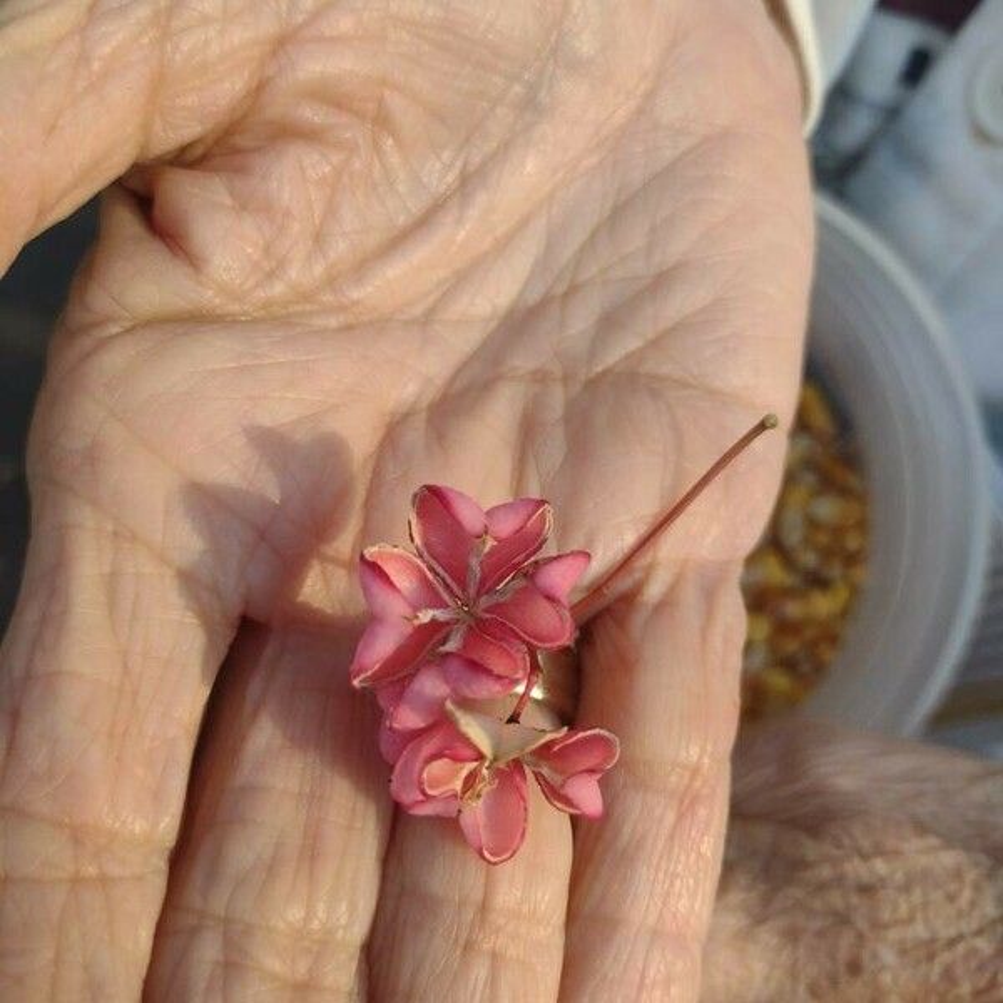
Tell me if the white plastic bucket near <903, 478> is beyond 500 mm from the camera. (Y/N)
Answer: N
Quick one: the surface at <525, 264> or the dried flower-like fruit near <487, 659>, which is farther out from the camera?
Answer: surface at <525, 264>
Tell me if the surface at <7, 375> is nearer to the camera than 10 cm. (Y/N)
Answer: N
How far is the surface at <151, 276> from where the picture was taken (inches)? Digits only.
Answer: 8.9
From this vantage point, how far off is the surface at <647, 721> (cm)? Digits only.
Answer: 21.6
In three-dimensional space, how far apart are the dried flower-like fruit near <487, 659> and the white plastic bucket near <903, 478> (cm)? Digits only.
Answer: 14.2
